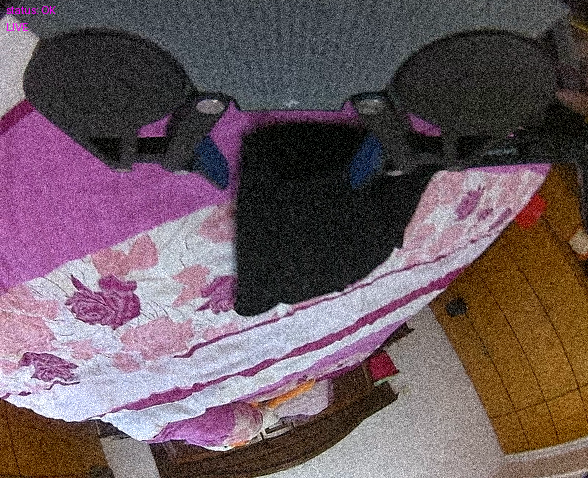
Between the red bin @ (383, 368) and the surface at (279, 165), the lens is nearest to the surface at (279, 165).
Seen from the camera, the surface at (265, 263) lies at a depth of 245 millimetres.
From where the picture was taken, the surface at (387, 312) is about 891 millimetres away.
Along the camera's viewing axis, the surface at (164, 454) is 1550 millimetres out.
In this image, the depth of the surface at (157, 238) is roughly 210 millimetres.
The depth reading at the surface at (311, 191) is 201 millimetres.
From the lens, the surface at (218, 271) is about 285 millimetres away.
